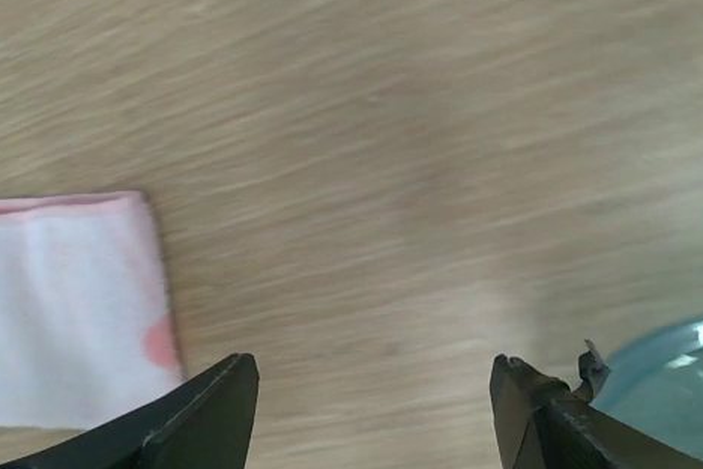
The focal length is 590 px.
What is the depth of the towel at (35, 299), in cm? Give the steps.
True size ≈ 13.6 cm
Opposite edges: (31, 198), (42, 425)
Size in pixels = sqrt((42 - 31)^2 + (425 - 198)^2) = 227 px
Distance = focal length * true size / size in pixels = 590 * 13.6 / 227 = 35.3 cm
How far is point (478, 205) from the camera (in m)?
0.281
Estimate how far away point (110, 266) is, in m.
0.318
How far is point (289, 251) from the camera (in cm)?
31.0
